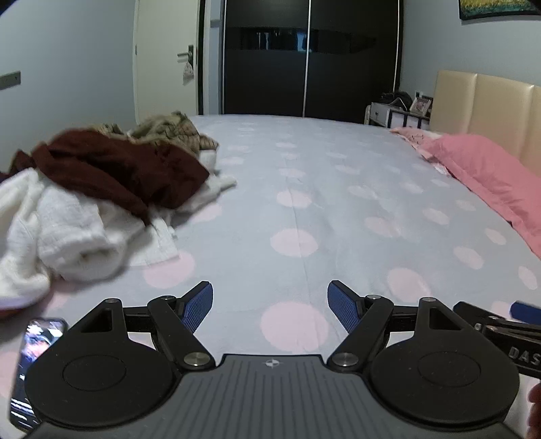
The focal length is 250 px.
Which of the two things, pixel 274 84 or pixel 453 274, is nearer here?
pixel 453 274

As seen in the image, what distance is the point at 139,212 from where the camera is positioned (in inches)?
12.41

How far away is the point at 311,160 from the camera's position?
0.726 metres

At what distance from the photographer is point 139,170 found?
0.310 meters

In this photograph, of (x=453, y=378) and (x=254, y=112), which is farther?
(x=254, y=112)

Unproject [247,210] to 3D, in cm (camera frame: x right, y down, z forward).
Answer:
(-4.5, -3.0, 45.4)

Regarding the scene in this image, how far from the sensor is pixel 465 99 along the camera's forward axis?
100.5 cm

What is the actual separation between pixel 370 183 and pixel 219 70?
2136 mm

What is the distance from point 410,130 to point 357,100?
1.208m

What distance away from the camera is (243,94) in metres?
2.212

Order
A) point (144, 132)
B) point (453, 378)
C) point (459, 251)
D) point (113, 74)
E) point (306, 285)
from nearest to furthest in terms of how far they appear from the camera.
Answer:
1. point (453, 378)
2. point (306, 285)
3. point (459, 251)
4. point (144, 132)
5. point (113, 74)

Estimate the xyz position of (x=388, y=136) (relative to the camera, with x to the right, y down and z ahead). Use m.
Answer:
(0.637, -0.494, 1.214)

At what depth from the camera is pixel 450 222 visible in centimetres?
46.2

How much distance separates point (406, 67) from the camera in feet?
5.941

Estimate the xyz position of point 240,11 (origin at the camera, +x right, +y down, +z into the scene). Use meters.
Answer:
(-0.293, -2.042, 1.736)

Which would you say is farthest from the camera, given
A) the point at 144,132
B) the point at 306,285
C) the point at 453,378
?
the point at 144,132

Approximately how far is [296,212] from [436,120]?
61.78 inches

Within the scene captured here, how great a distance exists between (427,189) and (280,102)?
78.16 inches

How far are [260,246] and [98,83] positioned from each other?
2.282 meters

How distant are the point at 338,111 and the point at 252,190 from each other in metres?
2.110

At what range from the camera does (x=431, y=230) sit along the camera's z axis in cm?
42.9

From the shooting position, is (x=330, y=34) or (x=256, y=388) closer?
(x=256, y=388)

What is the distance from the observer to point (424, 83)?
1567 millimetres
